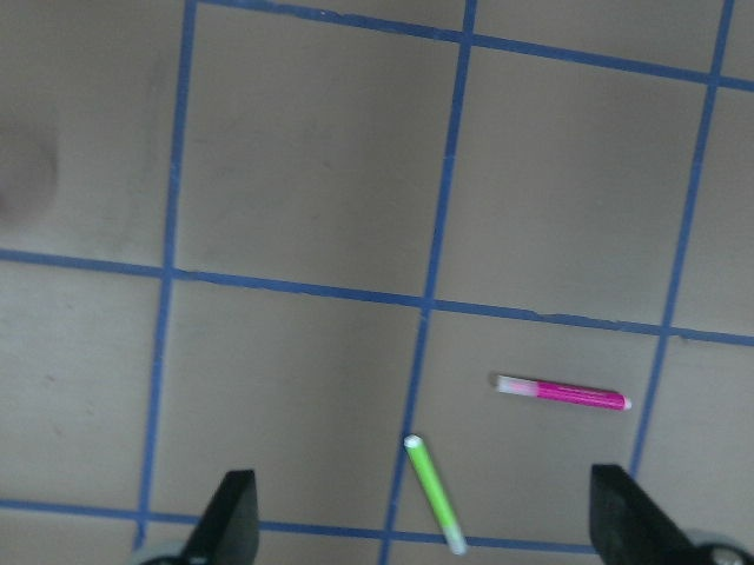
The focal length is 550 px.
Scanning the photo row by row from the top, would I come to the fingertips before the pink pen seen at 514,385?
No.
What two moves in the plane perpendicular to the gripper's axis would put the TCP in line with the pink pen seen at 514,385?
Shift 11.7 cm to the right and 8.2 cm down.
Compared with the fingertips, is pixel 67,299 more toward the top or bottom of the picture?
Pixel 67,299 is closer to the top edge than the fingertips.
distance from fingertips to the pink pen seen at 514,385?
It's 38.8 cm.
